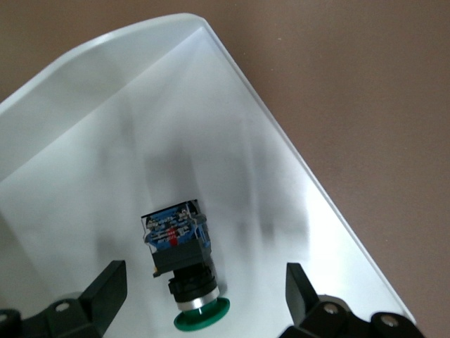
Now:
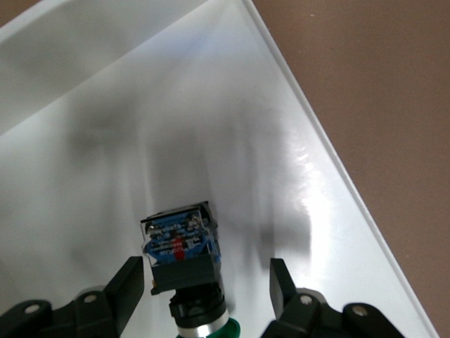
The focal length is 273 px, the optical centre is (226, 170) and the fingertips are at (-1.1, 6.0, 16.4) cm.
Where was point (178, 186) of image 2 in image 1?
[173, 191]
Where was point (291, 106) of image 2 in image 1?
[261, 120]
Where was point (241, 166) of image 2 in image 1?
[224, 171]
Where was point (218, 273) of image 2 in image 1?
[207, 256]
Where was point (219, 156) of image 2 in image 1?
[205, 164]
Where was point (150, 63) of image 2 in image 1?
[141, 94]
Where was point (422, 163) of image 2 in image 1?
[389, 156]
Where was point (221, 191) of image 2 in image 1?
[208, 190]
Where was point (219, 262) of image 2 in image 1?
[209, 247]
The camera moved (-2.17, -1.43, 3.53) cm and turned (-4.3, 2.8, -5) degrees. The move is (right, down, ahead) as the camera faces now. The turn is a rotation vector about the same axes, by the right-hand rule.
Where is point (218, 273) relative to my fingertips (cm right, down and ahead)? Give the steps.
Same point in image 1: (207, 256)
Lens distortion: small
With the camera's turn undone = (207, 256) rotated by (4.3, -2.8, 5) degrees = (188, 232)
Parallax in y = 232 - 273 = -41 px
Pixels from centre = 232 - 170 = 62 px
Depth = (focal length * move down - pixels from centre * move ahead) / parallax = (273 * (-1.43) - 62 * 3.53) / (-41) = (-390.39 - 218.86) / (-41) = -609.25 / (-41) = 14.9 cm
Right of the camera = (x - centre x) * depth / focal length = (218 - 226) * 14.9 / 273 = -0.4 cm
Down from the camera = (y - centre y) * depth / focal length = (273 - 170) * 14.9 / 273 = 5.6 cm
Offset = (right, down, depth) - fingertips = (-0.4, 5.6, 14.9) - (-1.1, 6.0, 16.4) = (0.7, -0.4, -1.5) cm
Between the fingers? yes
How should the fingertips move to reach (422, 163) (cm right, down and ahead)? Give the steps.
Same point in image 1: (389, 156)
Lens distortion: small
With the camera's turn undone = (389, 156) rotated by (4.3, -2.8, 5) degrees = (374, 149)
Parallax in x = 374 - 422 = -48 px
Pixels from centre = 374 - 226 = 148 px
Depth = (focal length * move right - pixels from centre * move ahead) / parallax = (273 * (-2.17) - 148 * 3.53) / (-48) = (-592.41 - 522.44) / (-48) = -1114.85 / (-48) = 23.2 cm
Right of the camera ~ 16.9 cm
Down from the camera ~ -0.5 cm
Offset = (right, down, depth) - fingertips = (16.9, -0.5, 23.2) - (-1.1, 6.0, 16.4) = (18.0, -6.5, 6.8) cm
Between the fingers? no
